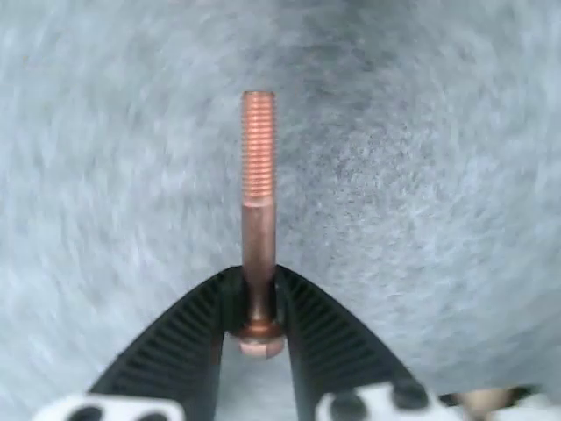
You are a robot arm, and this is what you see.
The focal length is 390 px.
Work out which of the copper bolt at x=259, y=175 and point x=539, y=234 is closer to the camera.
copper bolt at x=259, y=175

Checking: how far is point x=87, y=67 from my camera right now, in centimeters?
19.3

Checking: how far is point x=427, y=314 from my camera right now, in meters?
0.249

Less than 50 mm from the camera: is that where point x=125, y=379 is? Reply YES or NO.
NO

